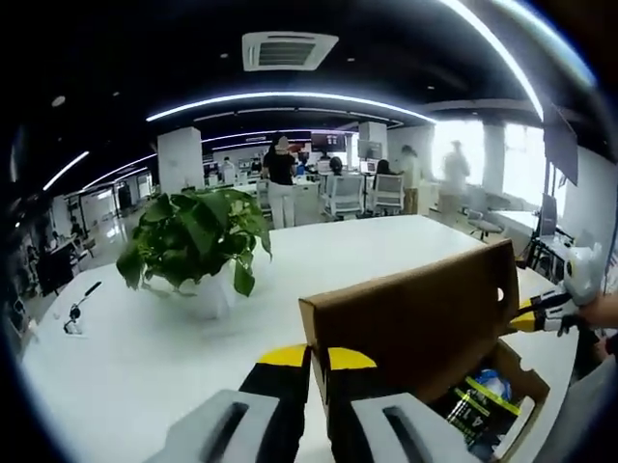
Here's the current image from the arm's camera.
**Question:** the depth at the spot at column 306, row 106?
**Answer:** Approximately 13.2 feet.

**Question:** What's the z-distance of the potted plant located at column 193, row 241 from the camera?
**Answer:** Approximately 0.9 feet.

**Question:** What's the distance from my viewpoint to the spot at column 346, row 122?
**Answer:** Approximately 17.2 feet.

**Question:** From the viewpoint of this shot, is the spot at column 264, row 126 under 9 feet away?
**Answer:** No.

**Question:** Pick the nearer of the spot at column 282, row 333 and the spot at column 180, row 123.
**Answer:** The spot at column 282, row 333.

